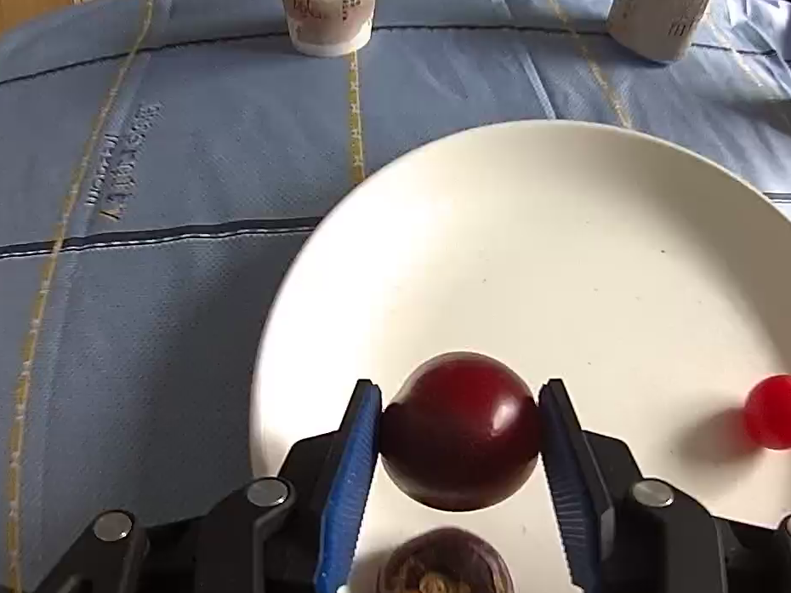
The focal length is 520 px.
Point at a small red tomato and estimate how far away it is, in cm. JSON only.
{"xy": [780, 409], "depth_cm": 16.5}
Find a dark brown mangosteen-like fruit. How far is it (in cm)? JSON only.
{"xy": [444, 591], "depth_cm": 12.2}
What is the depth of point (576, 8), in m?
0.367
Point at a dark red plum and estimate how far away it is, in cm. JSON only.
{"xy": [460, 432], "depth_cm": 10.6}
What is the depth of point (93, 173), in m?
0.227
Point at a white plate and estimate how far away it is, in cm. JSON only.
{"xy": [600, 250], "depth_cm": 22.6}
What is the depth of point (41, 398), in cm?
16.0
